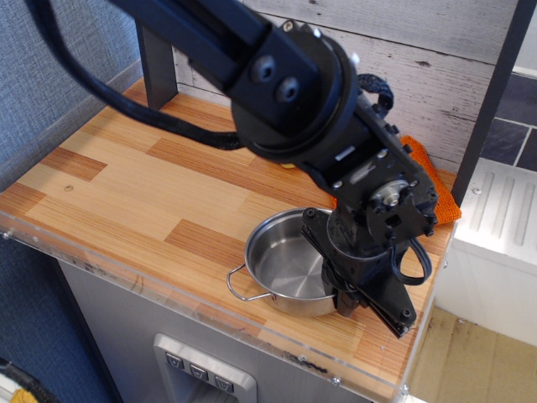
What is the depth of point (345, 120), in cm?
17.4
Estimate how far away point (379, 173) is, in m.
0.219
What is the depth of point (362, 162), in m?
0.210
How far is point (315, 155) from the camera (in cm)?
20.3
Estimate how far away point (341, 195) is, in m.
0.223
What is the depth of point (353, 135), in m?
0.201
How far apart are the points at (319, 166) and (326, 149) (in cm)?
1.1
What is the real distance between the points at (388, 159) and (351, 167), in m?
0.016
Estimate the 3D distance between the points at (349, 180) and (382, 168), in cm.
1.5
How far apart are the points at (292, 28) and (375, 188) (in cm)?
7.8
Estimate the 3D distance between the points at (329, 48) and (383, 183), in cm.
7.2
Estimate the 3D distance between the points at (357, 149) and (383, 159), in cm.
1.1
